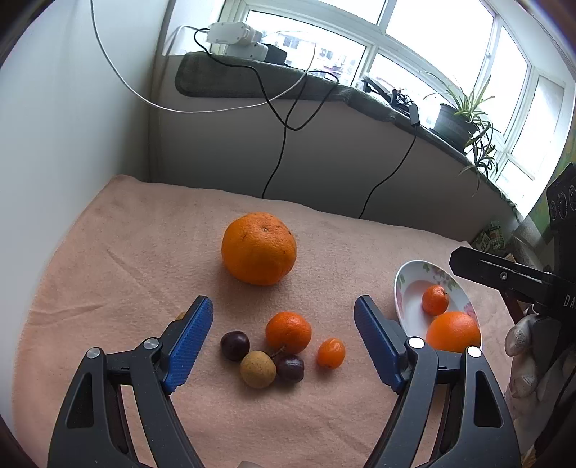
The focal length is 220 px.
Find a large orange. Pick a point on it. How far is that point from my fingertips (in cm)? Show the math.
Where the fingertips would meet: pixel (283, 297), depth ≈ 13.1 cm
Large orange: pixel (259, 247), depth ≈ 18.5 cm
Forward = object depth - fingertip depth = 18.5 - 13.1 = 5.4 cm
Right of the fingertips ≈ -2.1 cm
Down from the fingertips ≈ -2.8 cm
Distance = √(forward² + right² + down²) = √(5.4² + (-2.1)² + (-2.8)²) = 6.4 cm
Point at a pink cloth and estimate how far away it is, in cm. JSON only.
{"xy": [135, 260], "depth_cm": 18.5}
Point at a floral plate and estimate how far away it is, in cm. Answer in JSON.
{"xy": [417, 275], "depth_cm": 25.8}
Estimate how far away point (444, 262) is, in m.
0.347
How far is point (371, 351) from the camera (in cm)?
8.4
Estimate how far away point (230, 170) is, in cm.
41.5
